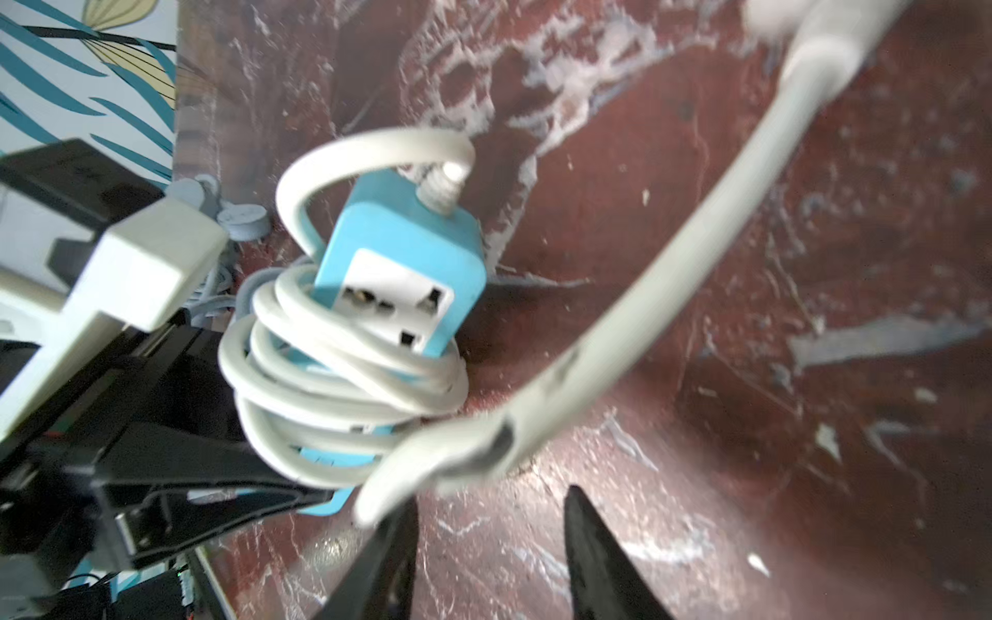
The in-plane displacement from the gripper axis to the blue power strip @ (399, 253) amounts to 27 mm to the left and 54 mm up.
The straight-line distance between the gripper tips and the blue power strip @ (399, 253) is 71 mm.
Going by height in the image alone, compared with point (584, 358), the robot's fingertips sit lower.
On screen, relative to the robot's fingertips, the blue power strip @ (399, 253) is higher.
